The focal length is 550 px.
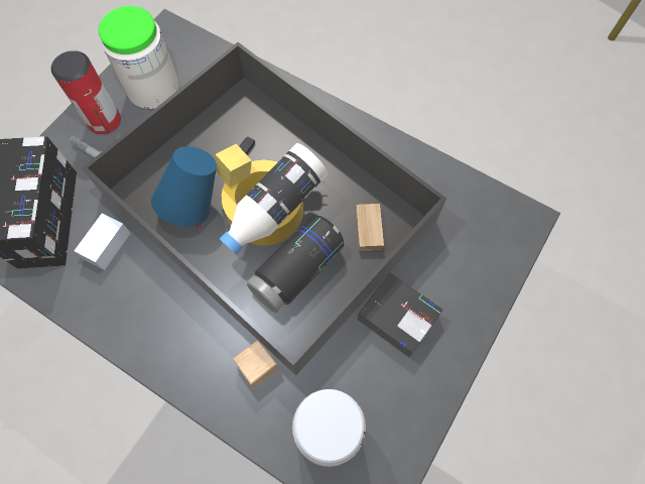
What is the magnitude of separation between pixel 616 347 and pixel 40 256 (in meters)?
1.52

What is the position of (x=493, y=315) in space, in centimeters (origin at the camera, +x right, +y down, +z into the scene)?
(23.4, 10.0, 75.3)

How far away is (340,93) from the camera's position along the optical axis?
6.355ft

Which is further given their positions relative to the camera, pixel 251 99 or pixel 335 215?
pixel 251 99

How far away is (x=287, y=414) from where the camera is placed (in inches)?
27.64

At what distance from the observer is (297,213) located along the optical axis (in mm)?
762

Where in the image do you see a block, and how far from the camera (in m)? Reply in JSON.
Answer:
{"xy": [233, 164], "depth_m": 0.741}

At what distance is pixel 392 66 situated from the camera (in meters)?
1.98

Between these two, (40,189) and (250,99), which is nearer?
(40,189)

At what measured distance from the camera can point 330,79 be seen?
1.96 m

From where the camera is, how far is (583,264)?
168.8cm

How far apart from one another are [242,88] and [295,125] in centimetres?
11.4

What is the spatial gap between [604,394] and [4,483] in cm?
164.1

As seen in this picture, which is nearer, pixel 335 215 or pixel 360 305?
pixel 360 305

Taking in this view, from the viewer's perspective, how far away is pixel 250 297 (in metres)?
0.76

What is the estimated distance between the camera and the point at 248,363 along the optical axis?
0.69m

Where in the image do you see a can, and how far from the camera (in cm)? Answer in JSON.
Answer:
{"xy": [86, 91], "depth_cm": 77.1}

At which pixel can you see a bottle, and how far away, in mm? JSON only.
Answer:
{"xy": [274, 197], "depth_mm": 696}

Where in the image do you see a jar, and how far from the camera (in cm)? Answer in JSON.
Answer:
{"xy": [296, 263], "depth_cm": 71.3}

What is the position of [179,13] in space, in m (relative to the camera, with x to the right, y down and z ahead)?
(-0.539, -0.863, 2.080)

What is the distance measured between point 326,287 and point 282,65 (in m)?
1.42
